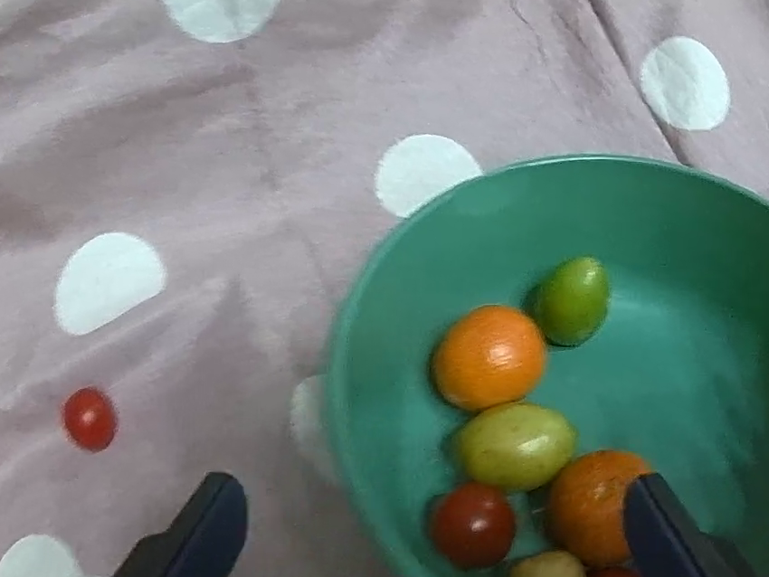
1. Moving your eyes upward from the bottom of the picture, which do you hit first: the tomato seen at <472, 524> or the red fruit seen at <90, 418>?
The tomato
2. If you cut the photo in half but wanted to keep the red fruit seen at <90, 418>, which half would you keep, right or left?
Left
3. In a left-right mirrored copy of the photo, which side of the red fruit seen at <90, 418> is the tomato seen at <472, 524> on, left or right?
Left
